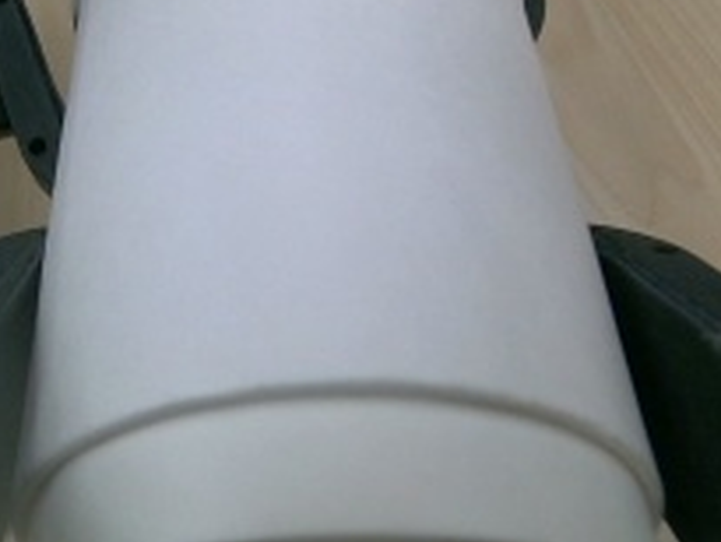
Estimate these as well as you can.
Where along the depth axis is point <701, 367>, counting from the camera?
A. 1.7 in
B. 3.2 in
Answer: B. 3.2 in
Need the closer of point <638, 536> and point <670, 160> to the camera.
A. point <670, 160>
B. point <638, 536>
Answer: B. point <638, 536>
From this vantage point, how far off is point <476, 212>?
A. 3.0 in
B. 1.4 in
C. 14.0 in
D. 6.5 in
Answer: A. 3.0 in
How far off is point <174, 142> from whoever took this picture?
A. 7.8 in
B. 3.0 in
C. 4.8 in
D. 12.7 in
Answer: B. 3.0 in
